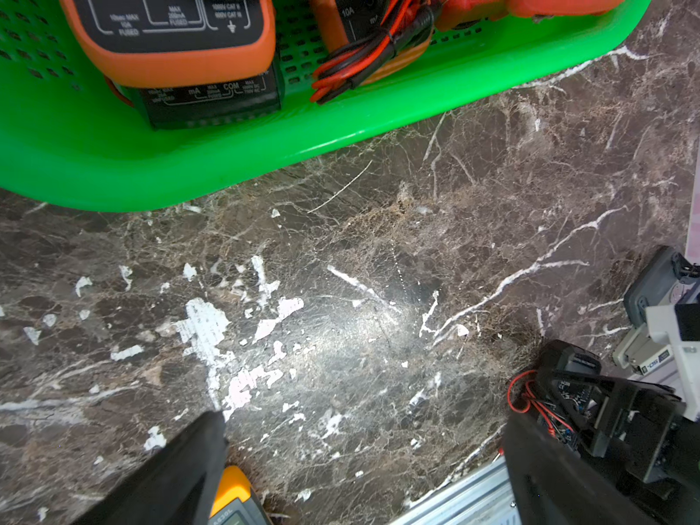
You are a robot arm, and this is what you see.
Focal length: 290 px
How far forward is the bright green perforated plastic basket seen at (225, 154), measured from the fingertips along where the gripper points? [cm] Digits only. 6.2
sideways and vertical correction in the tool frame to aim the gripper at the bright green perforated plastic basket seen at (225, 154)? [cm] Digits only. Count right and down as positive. -5.6, -7.1
